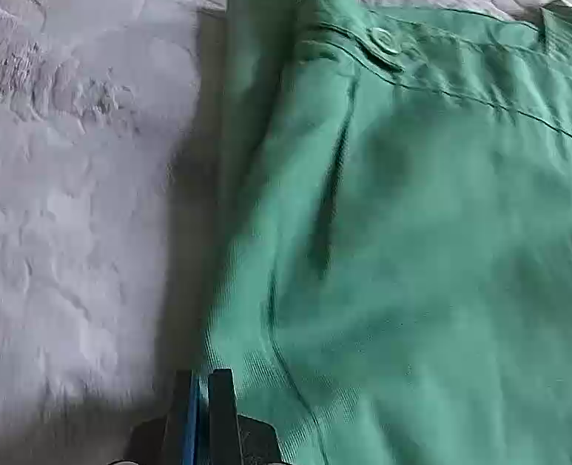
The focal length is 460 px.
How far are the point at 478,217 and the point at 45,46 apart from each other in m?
0.192

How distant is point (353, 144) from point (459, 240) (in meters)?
0.054

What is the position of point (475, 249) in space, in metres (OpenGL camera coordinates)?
(0.074, -0.006, -0.166)

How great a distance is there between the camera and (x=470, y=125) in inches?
7.50

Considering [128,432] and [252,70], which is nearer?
[128,432]

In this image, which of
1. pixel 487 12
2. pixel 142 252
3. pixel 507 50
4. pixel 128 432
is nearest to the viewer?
pixel 128 432

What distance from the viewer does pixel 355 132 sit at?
0.168 m

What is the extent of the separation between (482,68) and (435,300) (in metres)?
0.133

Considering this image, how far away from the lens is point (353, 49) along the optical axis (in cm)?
18.2

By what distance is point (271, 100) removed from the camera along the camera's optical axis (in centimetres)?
17.7

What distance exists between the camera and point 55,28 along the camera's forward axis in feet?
0.551

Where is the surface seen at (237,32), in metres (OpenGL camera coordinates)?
(-0.018, 0.089, -0.189)

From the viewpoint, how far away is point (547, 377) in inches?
6.13

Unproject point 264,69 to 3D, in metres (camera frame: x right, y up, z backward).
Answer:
(-0.007, 0.068, -0.182)

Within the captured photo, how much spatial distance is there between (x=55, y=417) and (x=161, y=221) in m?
0.076

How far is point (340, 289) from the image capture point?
5.55 inches

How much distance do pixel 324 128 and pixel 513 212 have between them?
9.0 centimetres

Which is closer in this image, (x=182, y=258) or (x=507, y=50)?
(x=182, y=258)

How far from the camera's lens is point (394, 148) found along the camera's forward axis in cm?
17.2

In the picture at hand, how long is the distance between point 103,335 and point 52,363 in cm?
1.9

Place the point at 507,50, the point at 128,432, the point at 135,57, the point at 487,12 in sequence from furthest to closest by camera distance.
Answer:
the point at 487,12 > the point at 507,50 > the point at 135,57 > the point at 128,432

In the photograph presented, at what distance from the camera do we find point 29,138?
14.8cm

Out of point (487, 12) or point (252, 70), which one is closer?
point (252, 70)
